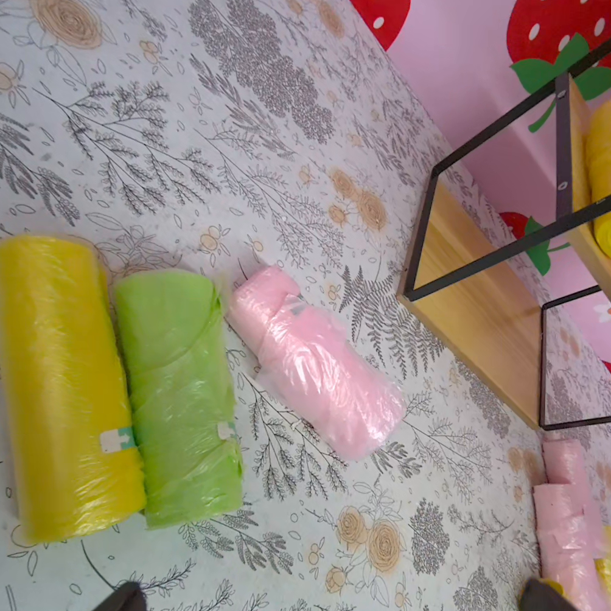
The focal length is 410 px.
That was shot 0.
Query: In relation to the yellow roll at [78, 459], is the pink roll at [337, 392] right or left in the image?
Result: right
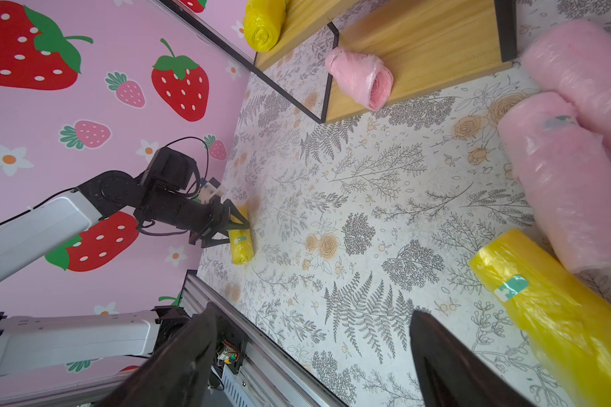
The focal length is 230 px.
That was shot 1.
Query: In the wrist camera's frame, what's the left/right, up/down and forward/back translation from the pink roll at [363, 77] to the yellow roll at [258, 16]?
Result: 14.3 centimetres left / 4.2 centimetres up / 5.9 centimetres back
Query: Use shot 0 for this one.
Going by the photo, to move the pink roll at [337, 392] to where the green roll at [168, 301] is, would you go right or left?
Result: left
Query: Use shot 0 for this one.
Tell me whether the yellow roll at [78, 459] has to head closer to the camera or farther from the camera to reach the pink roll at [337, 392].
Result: farther
